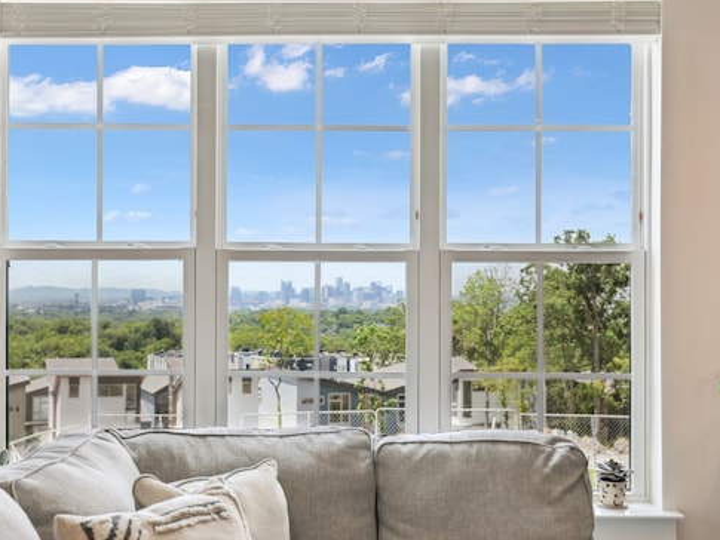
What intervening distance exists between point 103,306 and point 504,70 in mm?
1650

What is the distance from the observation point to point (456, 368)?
9.72 feet

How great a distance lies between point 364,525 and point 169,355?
1046 millimetres

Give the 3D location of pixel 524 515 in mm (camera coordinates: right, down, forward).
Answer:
(437, 652, 2234)

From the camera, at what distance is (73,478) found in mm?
1836

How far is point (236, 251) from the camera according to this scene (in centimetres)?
292

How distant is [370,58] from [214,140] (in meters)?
0.63

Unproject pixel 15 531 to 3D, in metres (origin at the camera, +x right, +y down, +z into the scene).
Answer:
(-0.63, 0.48, 1.51)

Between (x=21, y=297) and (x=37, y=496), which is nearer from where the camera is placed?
(x=37, y=496)

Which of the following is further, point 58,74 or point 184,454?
point 58,74

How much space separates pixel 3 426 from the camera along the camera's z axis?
2.88 m

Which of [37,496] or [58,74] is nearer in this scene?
[37,496]

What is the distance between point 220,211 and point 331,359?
0.66m

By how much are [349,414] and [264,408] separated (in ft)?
0.98

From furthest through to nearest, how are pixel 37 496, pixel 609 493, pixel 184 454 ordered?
pixel 609 493 > pixel 184 454 > pixel 37 496

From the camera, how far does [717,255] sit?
113 inches

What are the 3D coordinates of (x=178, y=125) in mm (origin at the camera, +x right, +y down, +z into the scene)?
(-642, -513, 2926)

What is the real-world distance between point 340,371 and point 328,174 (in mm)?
702

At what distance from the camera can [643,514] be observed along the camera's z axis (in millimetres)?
2832

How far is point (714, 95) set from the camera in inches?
114

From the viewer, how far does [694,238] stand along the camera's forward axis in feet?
9.45

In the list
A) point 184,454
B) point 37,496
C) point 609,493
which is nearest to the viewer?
point 37,496

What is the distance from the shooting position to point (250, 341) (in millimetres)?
2949
